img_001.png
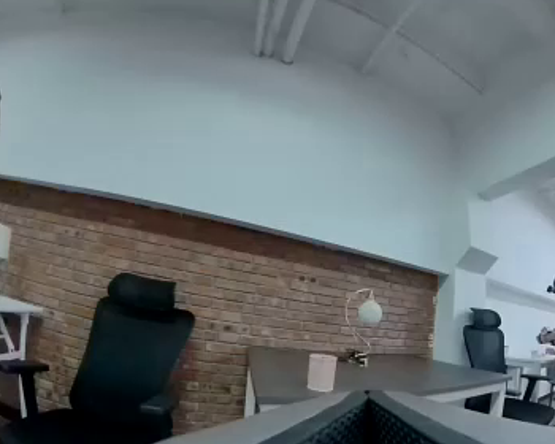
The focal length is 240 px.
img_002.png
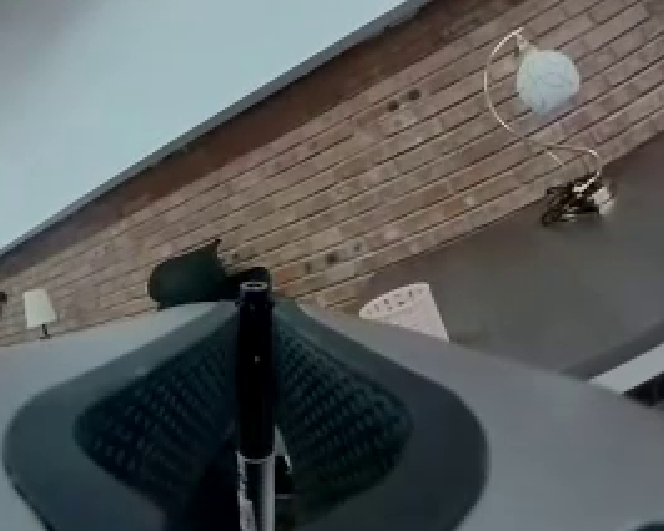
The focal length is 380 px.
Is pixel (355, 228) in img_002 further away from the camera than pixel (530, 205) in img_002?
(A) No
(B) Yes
B
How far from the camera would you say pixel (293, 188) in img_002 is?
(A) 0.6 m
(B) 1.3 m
B
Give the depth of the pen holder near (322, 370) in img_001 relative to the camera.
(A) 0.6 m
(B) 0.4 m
A
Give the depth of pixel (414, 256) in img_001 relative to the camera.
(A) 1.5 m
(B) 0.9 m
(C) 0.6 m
A
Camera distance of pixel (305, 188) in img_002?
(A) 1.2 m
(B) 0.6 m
A
